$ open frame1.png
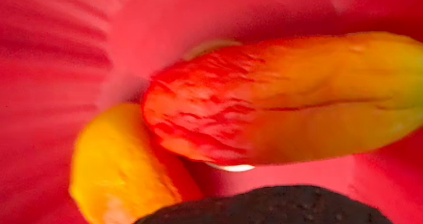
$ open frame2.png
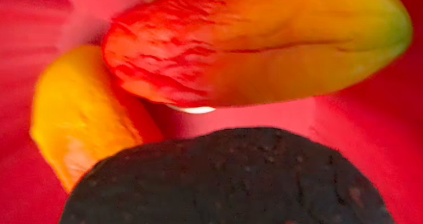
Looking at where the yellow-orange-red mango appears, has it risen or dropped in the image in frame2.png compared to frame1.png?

risen

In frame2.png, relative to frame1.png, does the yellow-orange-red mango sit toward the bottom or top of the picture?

top

